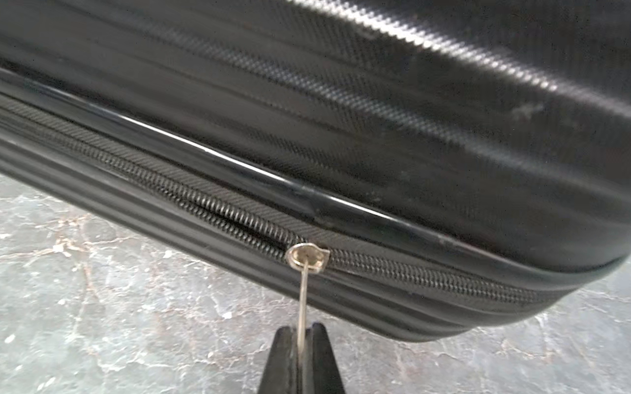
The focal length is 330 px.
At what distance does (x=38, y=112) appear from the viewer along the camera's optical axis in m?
0.096

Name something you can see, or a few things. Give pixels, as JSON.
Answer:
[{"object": "slider", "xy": [307, 256]}, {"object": "zip", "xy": [423, 283]}]

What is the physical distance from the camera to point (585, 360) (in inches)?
9.77

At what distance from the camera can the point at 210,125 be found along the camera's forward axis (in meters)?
0.080

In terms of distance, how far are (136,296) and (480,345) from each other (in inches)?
8.77

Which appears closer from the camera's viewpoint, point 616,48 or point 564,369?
point 616,48

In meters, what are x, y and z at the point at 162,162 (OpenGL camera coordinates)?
(-0.046, 0.010, -0.096)

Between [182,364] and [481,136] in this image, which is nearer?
[481,136]

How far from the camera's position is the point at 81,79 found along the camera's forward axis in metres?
0.083

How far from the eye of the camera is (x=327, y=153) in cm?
7.6

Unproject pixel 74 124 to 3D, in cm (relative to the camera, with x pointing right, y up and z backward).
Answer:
(-7.3, 2.0, -9.5)

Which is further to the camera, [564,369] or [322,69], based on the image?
[564,369]

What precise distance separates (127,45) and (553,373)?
0.295 meters

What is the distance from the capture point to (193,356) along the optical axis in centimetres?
19.2

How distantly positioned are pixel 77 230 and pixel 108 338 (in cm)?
7.0

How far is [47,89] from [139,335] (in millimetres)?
147

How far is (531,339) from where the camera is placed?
0.246 m

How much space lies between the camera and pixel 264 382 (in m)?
0.078
